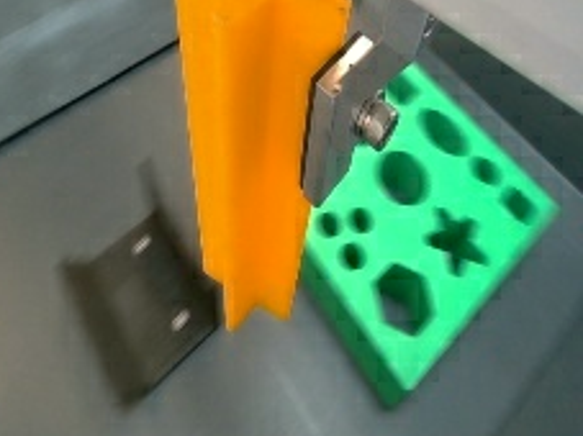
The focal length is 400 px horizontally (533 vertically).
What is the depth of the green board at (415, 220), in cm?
38.3
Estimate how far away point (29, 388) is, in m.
0.359
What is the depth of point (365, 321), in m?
0.342
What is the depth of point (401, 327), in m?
0.387
